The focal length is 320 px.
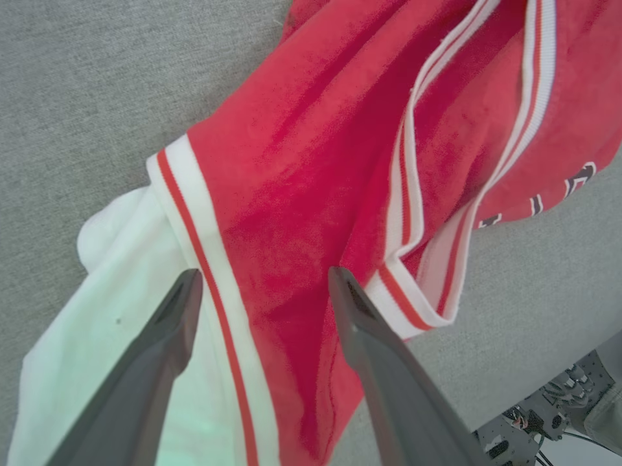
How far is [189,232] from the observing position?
0.132m

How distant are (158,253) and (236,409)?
0.285 feet

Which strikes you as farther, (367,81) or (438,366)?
(438,366)

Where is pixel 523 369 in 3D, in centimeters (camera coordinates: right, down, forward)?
(14.2, 9.2, 23.0)

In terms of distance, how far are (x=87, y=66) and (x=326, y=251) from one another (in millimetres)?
135

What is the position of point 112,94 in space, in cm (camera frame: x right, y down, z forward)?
(-8.5, -6.0, 12.4)

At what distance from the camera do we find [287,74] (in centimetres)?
13.3

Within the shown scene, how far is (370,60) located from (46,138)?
0.144m

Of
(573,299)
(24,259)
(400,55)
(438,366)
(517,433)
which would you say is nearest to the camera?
(24,259)

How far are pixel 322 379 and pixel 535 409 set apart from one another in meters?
0.503

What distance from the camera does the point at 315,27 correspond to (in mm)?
134

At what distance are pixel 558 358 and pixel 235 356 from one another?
0.765 feet

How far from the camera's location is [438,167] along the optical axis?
0.153 meters

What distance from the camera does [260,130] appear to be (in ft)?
0.439

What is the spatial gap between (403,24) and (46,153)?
164mm

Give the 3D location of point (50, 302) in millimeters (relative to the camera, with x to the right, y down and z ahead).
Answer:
(-110, 30, 121)

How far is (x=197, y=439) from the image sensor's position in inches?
5.90

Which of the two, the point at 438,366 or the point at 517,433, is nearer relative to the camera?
the point at 438,366

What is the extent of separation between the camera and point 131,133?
0.128 m

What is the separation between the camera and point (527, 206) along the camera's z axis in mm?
187

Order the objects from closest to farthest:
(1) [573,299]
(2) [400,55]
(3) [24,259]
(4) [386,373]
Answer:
1. (4) [386,373]
2. (3) [24,259]
3. (2) [400,55]
4. (1) [573,299]

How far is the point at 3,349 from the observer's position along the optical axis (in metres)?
0.116
